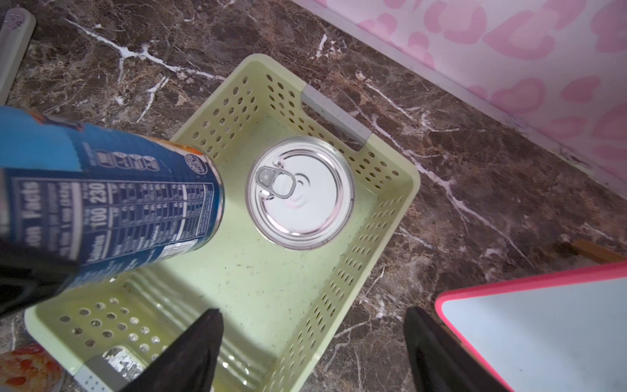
the dark-labelled can at (114, 199) forward distance from tips along the tool axis: 15 mm
TCP lateral offset to the basket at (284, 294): 33 mm to the left
horizontal and vertical gripper correction for the dark-labelled can at (114, 199): 80 mm to the left; 48 mm up
depth to the basket: 262 mm
